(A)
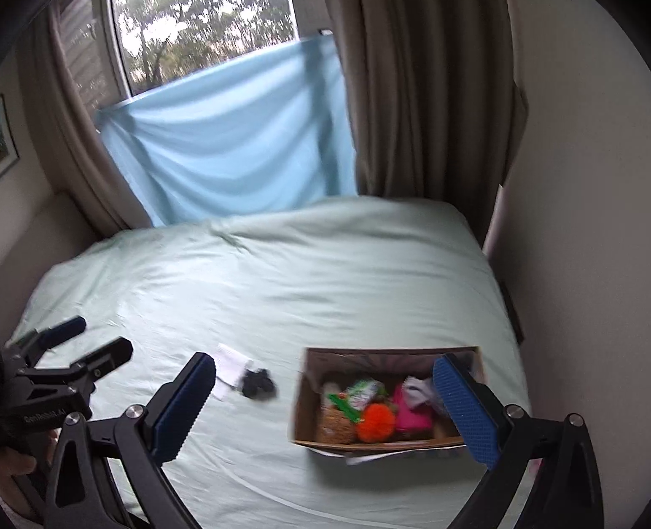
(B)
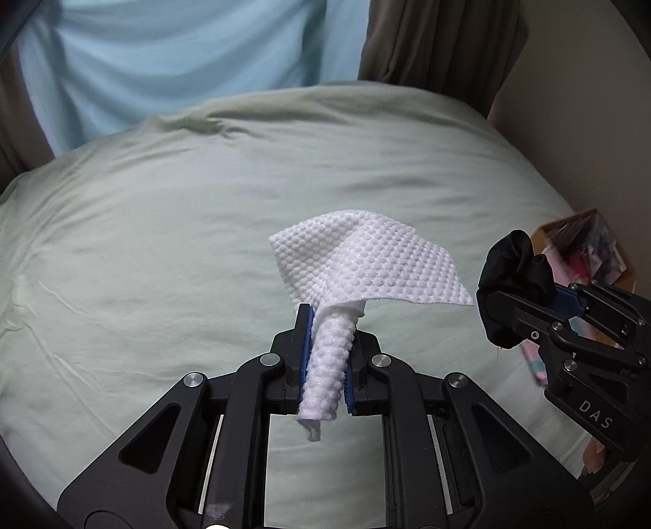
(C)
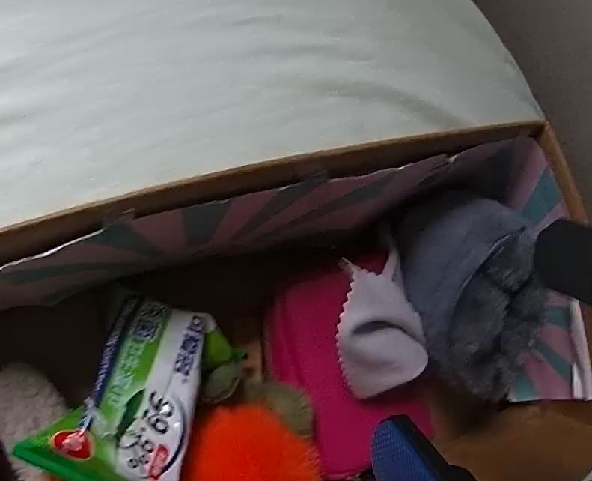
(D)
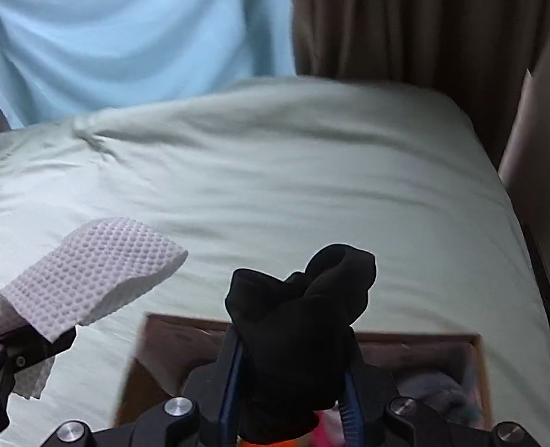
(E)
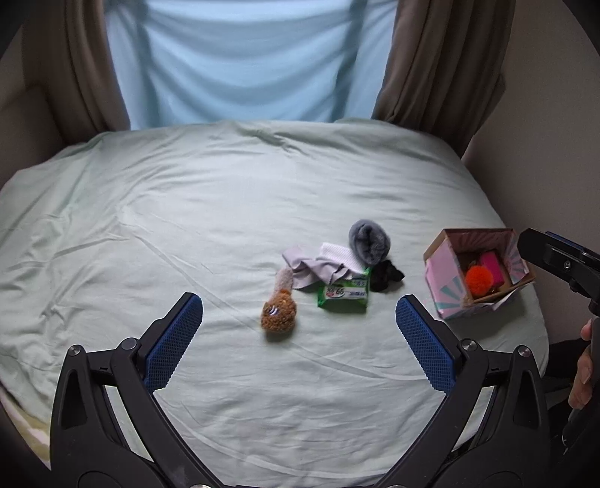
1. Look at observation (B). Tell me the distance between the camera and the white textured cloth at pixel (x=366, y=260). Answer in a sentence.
The z-distance from the camera to the white textured cloth at pixel (x=366, y=260) is 10.5 cm.
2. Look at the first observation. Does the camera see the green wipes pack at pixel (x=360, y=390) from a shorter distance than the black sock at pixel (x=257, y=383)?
Yes
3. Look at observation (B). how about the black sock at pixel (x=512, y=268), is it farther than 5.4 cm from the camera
Yes
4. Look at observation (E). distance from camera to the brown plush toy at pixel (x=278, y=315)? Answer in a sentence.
Measured from the camera, the brown plush toy at pixel (x=278, y=315) is 38.1 cm away.
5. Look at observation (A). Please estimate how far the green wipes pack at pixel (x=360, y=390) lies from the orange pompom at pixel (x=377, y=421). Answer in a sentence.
The straight-line distance between the green wipes pack at pixel (x=360, y=390) and the orange pompom at pixel (x=377, y=421) is 6.6 cm.
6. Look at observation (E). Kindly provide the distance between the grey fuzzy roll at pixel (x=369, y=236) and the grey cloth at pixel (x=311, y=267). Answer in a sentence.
The direct distance between the grey fuzzy roll at pixel (x=369, y=236) and the grey cloth at pixel (x=311, y=267) works out to 14.0 cm.
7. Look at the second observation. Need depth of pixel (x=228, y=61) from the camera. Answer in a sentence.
The depth of pixel (x=228, y=61) is 54.6 cm.
